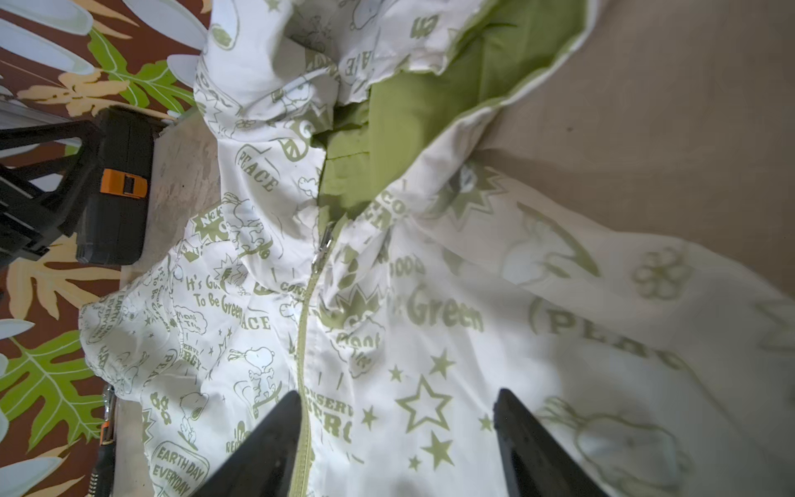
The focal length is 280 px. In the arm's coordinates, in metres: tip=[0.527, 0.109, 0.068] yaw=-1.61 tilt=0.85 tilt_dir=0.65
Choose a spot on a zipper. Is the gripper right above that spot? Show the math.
Zipper: at (302, 480)
Spot straight below the gripper: (443, 382)
Offset right in the picture ≈ -0.108 m
Offset up in the picture ≈ -0.077 m
Picture right, in the arm's axes = (cos(yaw), sin(yaw)) = (cos(-1.61), sin(-1.61)) = (-0.039, -0.999)
Picture up, in the arm's axes = (-sin(yaw), cos(yaw)) = (0.999, -0.039)
Move = offset right · picture right + offset up · picture up = -0.108 · (-0.039, -0.999) + (-0.077) · (0.999, -0.039) = (-0.073, 0.111) m
Target = tip + move = (0.527, 0.109) + (-0.073, 0.111) = (0.454, 0.220) m
Length of the move = √((-0.073)² + 0.111²) = 0.133 m
Lined up (within 0.02 m)? 0.133 ≥ 0.02, so no
